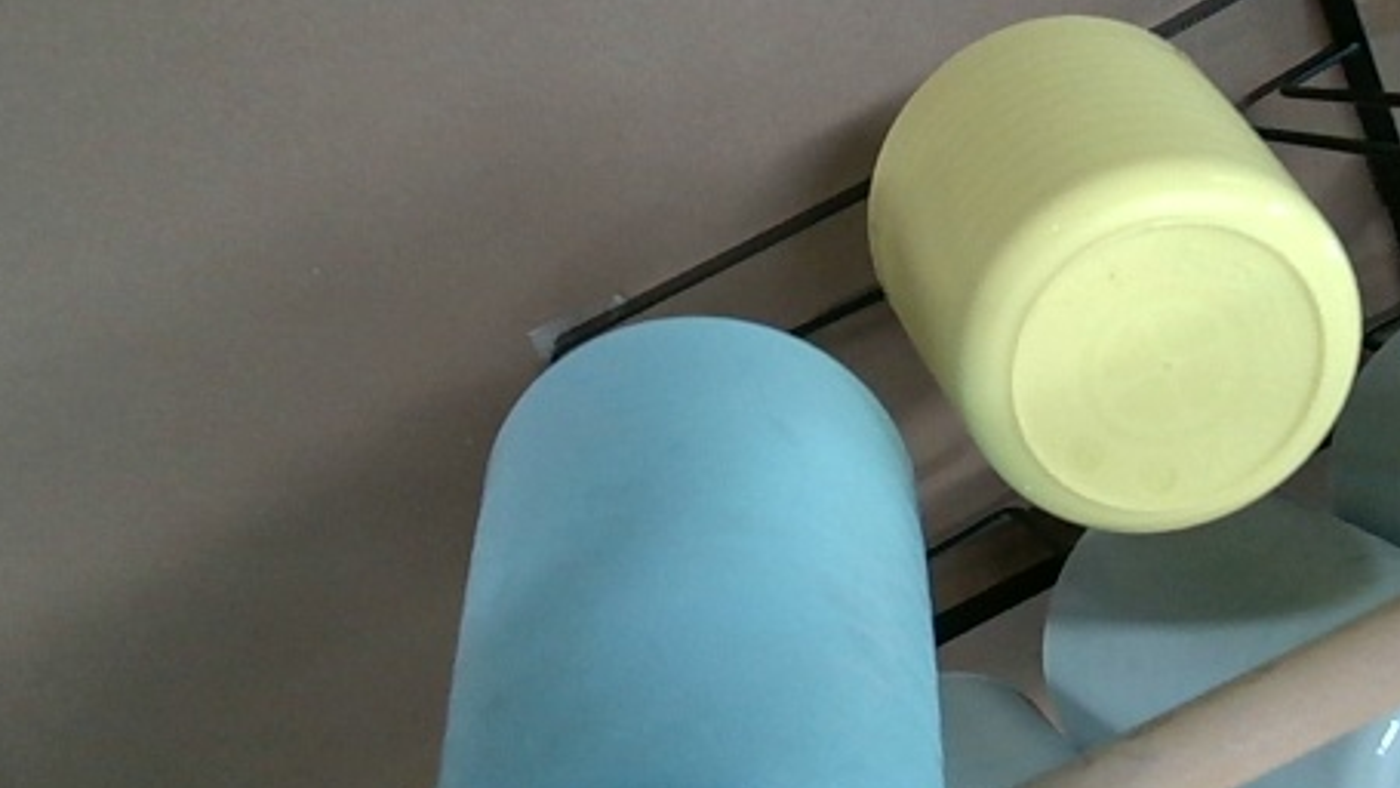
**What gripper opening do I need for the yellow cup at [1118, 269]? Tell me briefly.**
Measured across, the yellow cup at [1118, 269] comes to 5.8 centimetres.

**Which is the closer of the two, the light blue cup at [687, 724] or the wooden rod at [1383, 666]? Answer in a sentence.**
Looking at the light blue cup at [687, 724] and the wooden rod at [1383, 666], the camera sits closer to the light blue cup.

